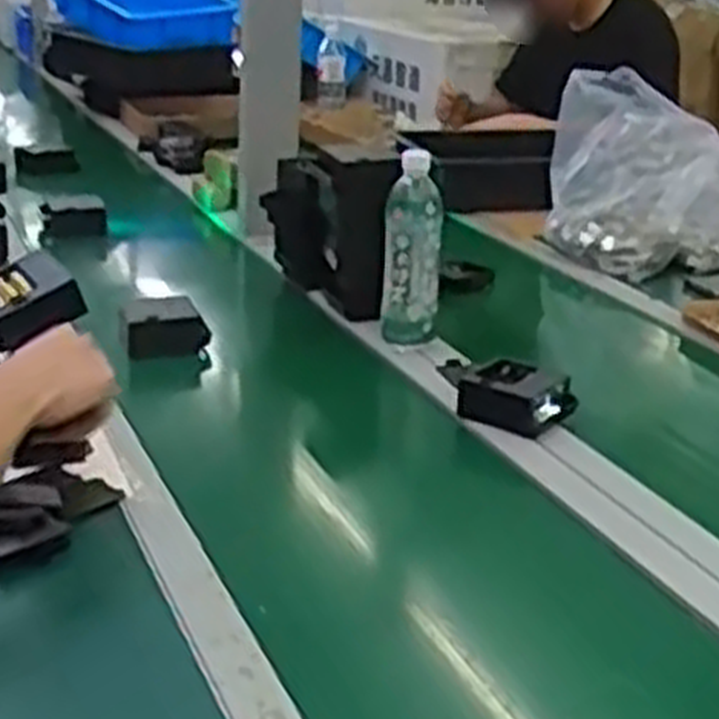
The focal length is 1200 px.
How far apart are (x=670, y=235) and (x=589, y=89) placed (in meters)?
0.250

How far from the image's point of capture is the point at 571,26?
2.702 m

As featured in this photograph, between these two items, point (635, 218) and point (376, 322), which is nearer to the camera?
point (376, 322)

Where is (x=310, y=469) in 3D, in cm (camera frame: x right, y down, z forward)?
(-6.1, 13.8, 153.5)

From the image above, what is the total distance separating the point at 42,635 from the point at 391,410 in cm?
65.1

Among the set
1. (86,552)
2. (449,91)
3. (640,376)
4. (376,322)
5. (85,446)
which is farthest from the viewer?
(449,91)

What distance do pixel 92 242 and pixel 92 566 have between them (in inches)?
42.44

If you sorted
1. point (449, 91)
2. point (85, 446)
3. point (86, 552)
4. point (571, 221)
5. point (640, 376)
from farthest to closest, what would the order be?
point (449, 91) → point (571, 221) → point (640, 376) → point (85, 446) → point (86, 552)

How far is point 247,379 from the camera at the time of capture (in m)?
1.765

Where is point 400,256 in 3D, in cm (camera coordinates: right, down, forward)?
(4.7, -11.7, 135.8)

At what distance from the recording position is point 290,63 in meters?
1.827

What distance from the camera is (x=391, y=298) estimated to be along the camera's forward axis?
4.545 ft

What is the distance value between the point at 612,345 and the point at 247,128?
0.659 meters

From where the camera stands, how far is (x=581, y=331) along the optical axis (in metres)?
1.790

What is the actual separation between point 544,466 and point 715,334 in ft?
1.433

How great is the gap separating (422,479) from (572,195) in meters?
0.575

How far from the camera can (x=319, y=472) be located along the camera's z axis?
152.9cm

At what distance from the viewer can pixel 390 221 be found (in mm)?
1350

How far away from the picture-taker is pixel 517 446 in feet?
3.863

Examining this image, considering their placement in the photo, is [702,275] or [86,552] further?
[702,275]

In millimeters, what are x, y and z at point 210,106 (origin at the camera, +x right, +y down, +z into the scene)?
(-348, -592, 2790)

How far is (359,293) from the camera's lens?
1.448 m

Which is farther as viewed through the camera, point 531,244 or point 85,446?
point 531,244
